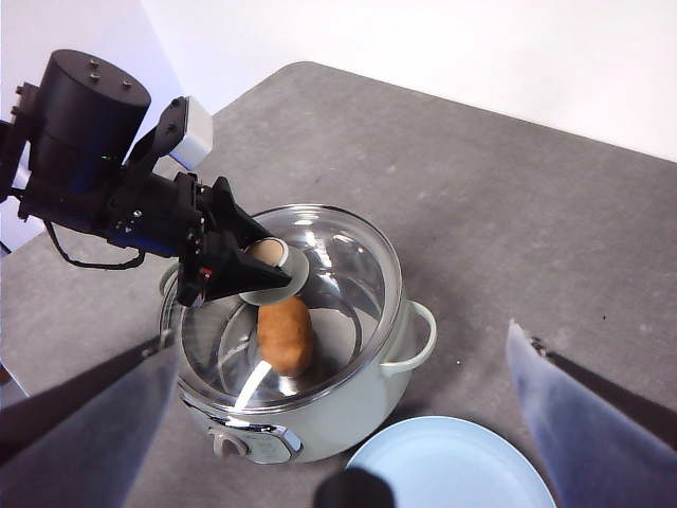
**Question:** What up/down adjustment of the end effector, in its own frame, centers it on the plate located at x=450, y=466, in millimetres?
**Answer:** down 281 millimetres

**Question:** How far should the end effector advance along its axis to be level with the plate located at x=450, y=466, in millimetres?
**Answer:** 235 millimetres

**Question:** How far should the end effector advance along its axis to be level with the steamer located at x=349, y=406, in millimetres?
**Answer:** 226 millimetres

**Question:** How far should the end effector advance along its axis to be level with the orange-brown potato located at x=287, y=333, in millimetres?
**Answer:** 290 millimetres

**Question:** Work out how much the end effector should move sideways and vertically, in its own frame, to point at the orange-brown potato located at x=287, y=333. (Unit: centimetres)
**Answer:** left 5.8 centimetres / down 17.0 centimetres

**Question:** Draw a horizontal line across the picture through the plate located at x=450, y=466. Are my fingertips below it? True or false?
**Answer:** false

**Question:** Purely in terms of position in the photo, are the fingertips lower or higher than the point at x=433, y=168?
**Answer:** lower

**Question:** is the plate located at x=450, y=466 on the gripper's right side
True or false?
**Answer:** true

